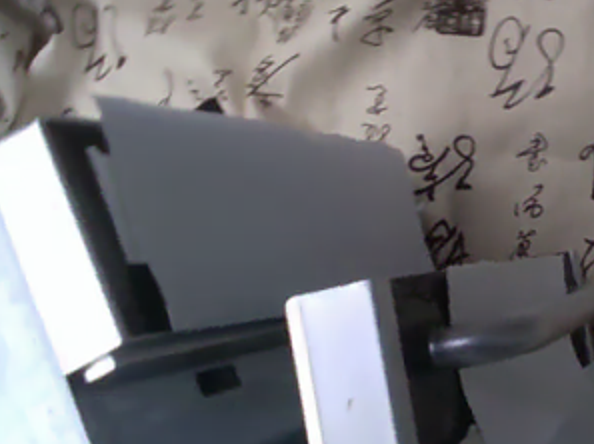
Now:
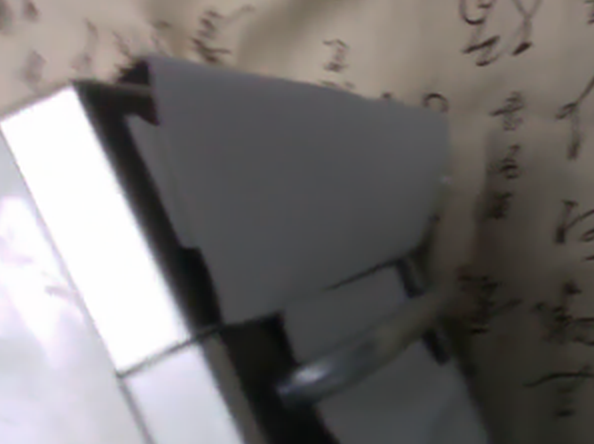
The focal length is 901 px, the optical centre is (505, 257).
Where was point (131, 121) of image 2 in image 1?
[92, 154]
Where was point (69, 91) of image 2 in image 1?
[34, 126]
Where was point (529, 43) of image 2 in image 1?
[552, 86]
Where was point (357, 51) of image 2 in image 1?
[393, 95]
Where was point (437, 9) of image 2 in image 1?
[467, 55]
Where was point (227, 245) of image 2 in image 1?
[182, 265]
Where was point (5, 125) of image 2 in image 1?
out of view
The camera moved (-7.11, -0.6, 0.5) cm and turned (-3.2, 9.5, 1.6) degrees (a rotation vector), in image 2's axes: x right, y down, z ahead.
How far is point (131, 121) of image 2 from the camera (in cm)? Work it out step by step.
Match in image 1: (92, 154)
Lens distortion: small
With the camera's turn undone = (92, 154) rotated by (3.2, -9.5, -1.6) degrees = (-114, 105)
Parallax in x = -114 - 131 = -245 px
Pixels from centre = -114 - 505 = -619 px
Depth = (focal length * move right - pixels from centre * move ahead) / parallax = (901 * (-7.11) - (-619) * 0.5) / (-245) = (-6406.11 - (-309.5)) / (-245) = -6096.61 / (-245) = 24.9 cm
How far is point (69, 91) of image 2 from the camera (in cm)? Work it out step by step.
Match in image 1: (34, 126)
Lens distortion: small
With the camera's turn undone = (34, 126) rotated by (3.2, -9.5, -1.6) degrees = (-188, 73)
Parallax in x = -188 - 69 = -257 px
Pixels from centre = -188 - 505 = -693 px
Depth = (focal length * move right - pixels from centre * move ahead) / parallax = (901 * (-7.11) - (-693) * 0.5) / (-257) = (-6406.11 - (-346.5)) / (-257) = -6059.61 / (-257) = 23.6 cm
